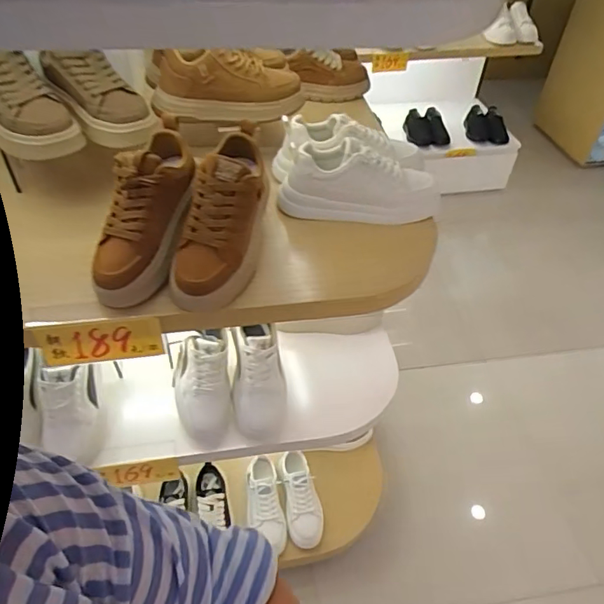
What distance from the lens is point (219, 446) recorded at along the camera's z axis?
971mm

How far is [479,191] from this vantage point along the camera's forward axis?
2.69 meters

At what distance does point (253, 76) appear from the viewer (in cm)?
87.0

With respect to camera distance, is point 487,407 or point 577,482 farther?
point 487,407

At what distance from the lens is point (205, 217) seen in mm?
682

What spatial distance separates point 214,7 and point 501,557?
164.7 centimetres

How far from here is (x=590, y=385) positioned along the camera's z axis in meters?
1.92

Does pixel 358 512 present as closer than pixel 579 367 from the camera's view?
Yes

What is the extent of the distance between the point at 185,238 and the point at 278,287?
0.15 m

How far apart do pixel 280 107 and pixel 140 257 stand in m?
0.39

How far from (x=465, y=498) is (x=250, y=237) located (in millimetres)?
1482

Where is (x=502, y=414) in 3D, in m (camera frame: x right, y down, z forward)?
(0.767, 0.429, 1.931)

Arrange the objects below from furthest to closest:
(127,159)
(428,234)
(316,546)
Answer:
(316,546)
(428,234)
(127,159)

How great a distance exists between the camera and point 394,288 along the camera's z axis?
0.74 meters

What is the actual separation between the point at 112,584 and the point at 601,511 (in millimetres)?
1826

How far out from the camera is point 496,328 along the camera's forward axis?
215.1 cm

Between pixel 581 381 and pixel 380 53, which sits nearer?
pixel 581 381

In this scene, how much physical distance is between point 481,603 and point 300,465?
0.62 meters

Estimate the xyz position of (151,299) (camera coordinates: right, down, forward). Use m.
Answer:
(-0.206, -0.003, 0.693)

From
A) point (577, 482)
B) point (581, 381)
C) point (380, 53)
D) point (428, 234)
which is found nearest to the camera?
point (428, 234)

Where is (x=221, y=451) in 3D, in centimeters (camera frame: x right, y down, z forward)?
(-15.6, 29.1, 98.1)

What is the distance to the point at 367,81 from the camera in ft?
3.83

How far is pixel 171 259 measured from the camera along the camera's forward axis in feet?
2.24
